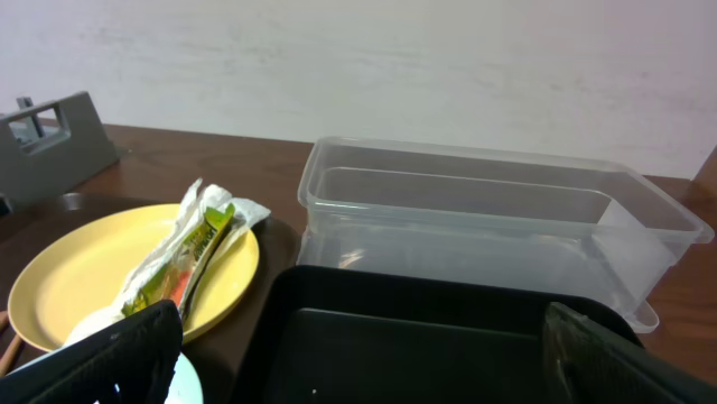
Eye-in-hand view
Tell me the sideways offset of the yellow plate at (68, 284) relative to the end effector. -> About 24.4 centimetres to the left.
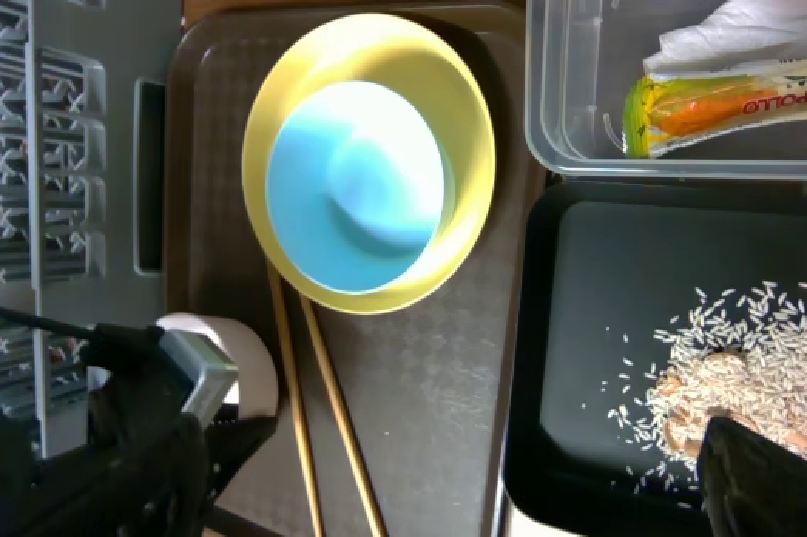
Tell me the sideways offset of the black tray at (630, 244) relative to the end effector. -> About 10.0 centimetres to the right.
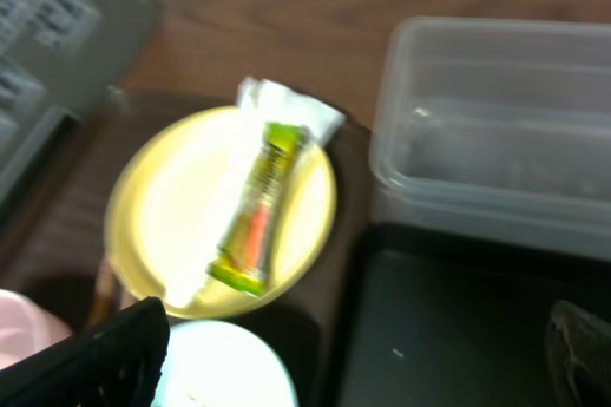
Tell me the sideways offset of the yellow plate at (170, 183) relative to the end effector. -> About 16.4 centimetres to the left.
